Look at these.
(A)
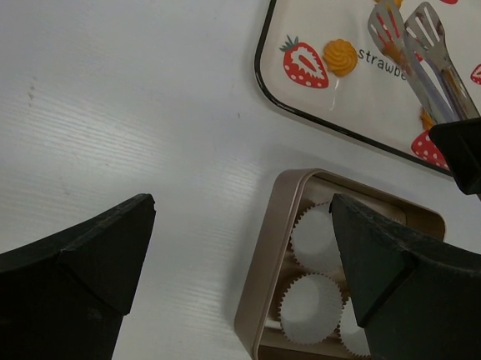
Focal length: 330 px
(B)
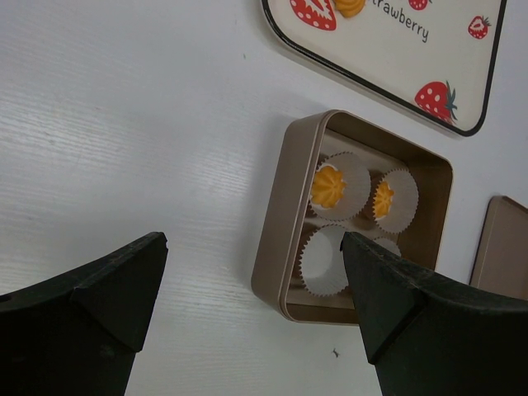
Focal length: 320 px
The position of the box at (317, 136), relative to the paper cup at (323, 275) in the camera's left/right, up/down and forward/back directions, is 1.6 centimetres left, 13.0 centimetres up and 6.5 centimetres back.
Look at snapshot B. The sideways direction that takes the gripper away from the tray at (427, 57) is left.
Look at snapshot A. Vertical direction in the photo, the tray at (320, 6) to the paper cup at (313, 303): down.
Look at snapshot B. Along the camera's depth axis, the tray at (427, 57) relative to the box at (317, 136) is farther.
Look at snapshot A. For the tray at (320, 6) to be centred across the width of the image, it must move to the left.
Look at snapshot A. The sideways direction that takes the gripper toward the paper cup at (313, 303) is right.
